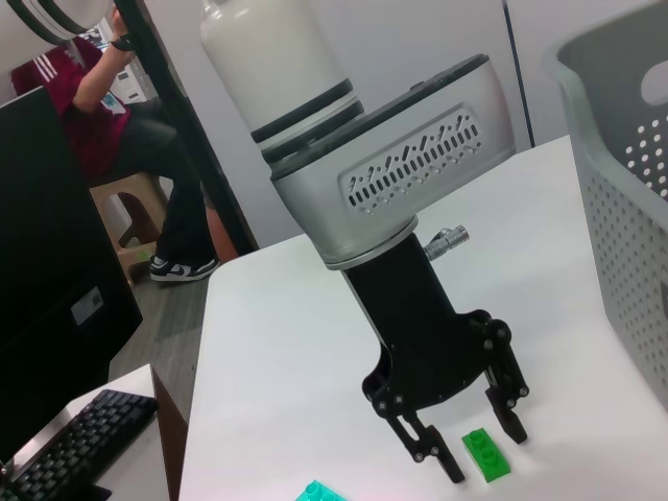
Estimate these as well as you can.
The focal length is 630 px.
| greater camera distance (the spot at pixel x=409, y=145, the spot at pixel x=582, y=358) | the spot at pixel x=582, y=358 |
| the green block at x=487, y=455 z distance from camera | 369 mm |
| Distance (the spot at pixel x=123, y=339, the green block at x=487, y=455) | 642 mm |
